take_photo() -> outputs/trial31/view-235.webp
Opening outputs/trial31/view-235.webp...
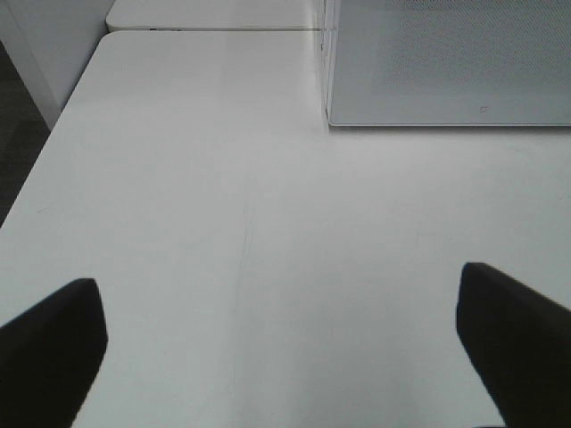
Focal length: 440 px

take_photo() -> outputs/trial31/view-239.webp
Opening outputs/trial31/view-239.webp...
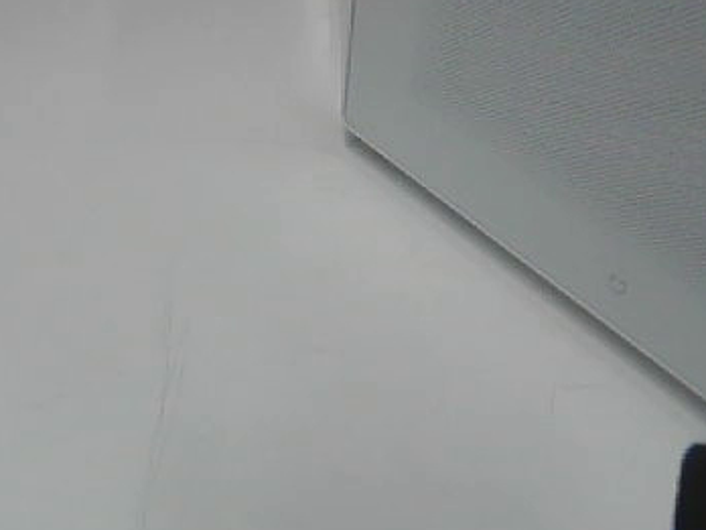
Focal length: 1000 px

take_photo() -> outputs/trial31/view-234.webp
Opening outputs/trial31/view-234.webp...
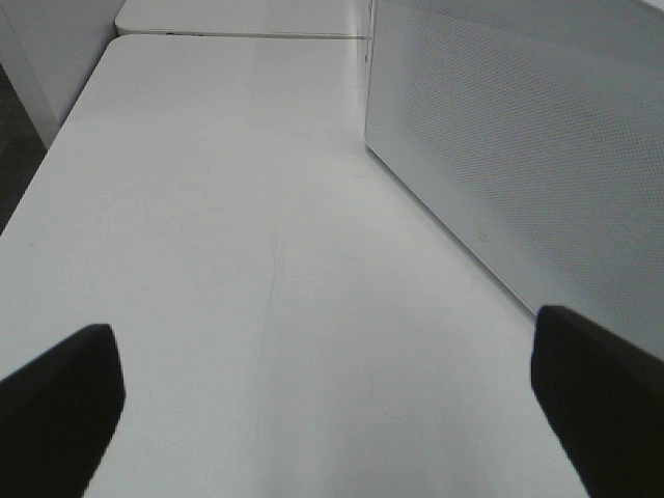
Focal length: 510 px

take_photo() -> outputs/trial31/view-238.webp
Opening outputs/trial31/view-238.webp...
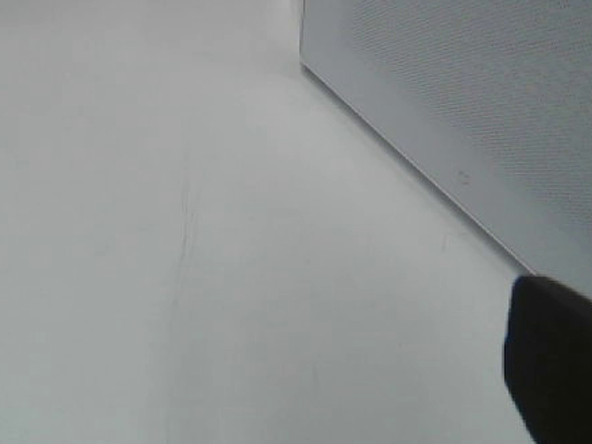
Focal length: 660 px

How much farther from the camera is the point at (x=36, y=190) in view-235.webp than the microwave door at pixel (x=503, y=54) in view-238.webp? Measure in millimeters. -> 137 mm
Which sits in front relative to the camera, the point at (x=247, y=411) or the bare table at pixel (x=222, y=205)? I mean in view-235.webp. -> the point at (x=247, y=411)
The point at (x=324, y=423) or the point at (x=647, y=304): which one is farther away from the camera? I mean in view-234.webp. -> the point at (x=324, y=423)
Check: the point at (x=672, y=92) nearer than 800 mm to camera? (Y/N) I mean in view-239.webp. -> Y
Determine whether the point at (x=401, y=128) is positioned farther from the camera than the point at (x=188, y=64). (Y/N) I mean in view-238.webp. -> N
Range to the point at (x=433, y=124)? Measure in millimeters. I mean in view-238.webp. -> 458 mm
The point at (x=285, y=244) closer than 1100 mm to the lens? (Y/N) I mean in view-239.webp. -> Y
